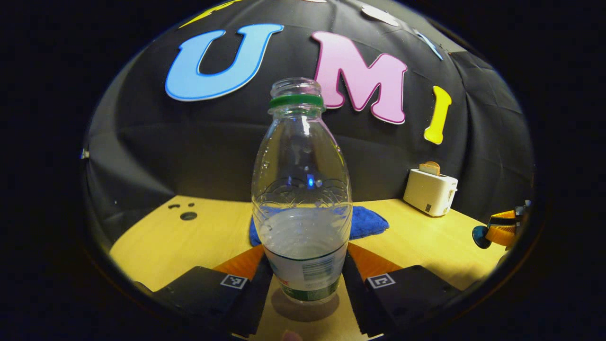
Seen from the camera, the surface at (432, 188) lies at a depth of thirty-eight centimetres.
The distance of the surface at (424, 188) from the surface at (262, 119) is about fifty-nine centimetres.
The vector from the surface at (432, 188) to the surface at (262, 132) has a length of fifty-seven centimetres.
Of the two, the surface at (424, 188) and the surface at (264, 201), the one nearest the camera is the surface at (264, 201).
Relative to the camera, the surface at (239, 238) sits at a depth of twenty-eight centimetres.
The camera's distance to the surface at (262, 132) is greater than its distance to the surface at (286, 227) by twenty-six centimetres.
The camera sees the surface at (262, 119) at a depth of thirty-one centimetres.
